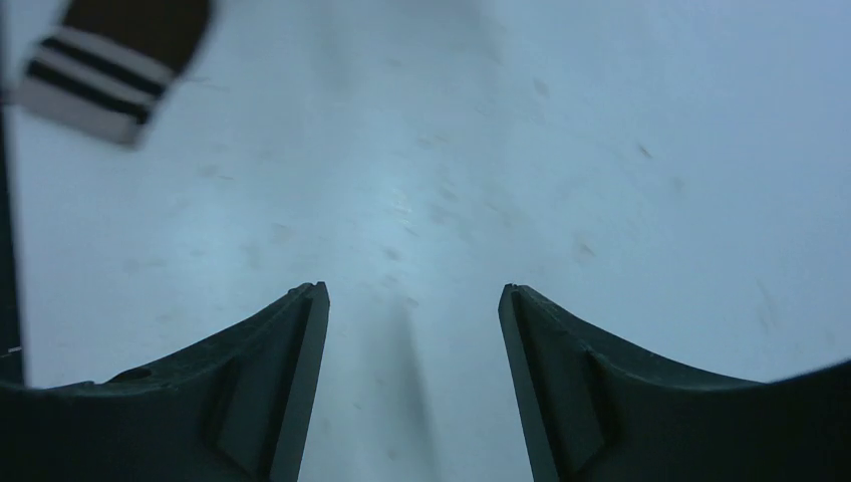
Counting only the direction the gripper points, the pale-striped cuff at (92,85) is ahead of the jaw tips by 160 mm.
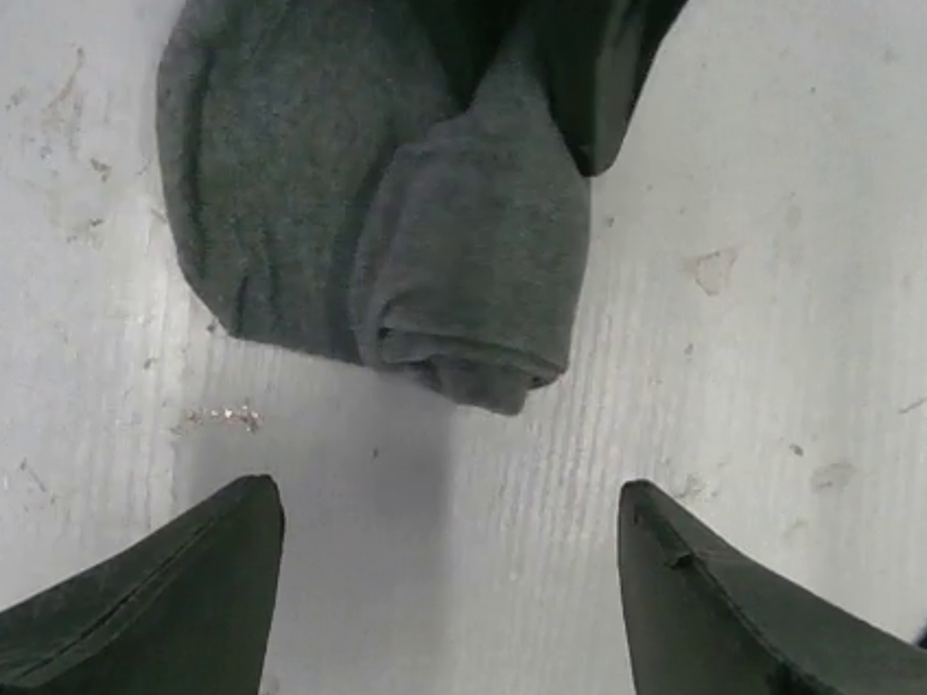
Counting only the direction the gripper points, the grey sock at (377,213) is ahead of the jaw tips by 72 mm.
